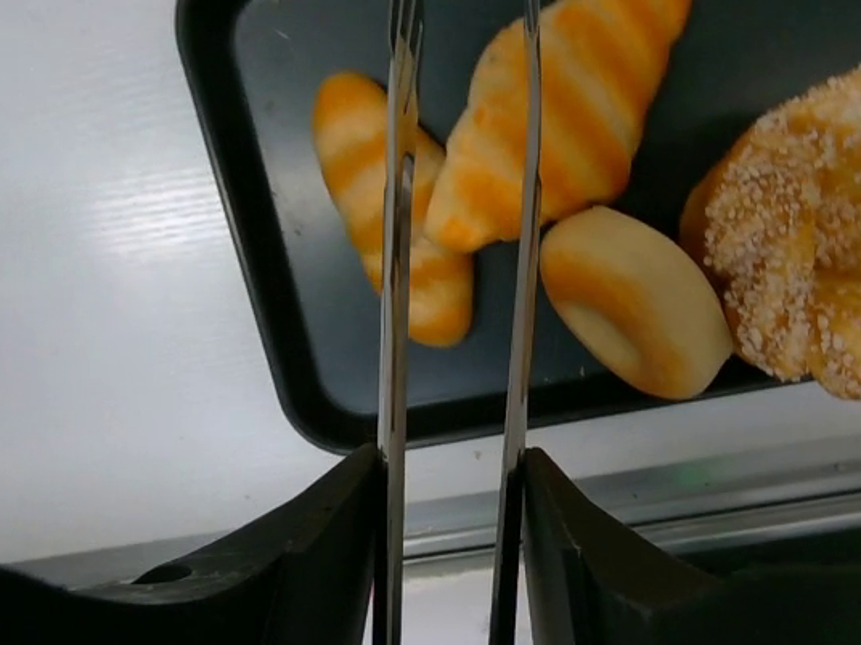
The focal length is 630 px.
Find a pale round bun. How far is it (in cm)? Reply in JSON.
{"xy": [627, 289], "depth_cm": 24.8}
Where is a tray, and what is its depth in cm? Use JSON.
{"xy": [259, 56], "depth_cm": 29.4}
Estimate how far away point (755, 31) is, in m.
0.29
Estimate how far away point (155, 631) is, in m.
0.05
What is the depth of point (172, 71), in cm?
29.9
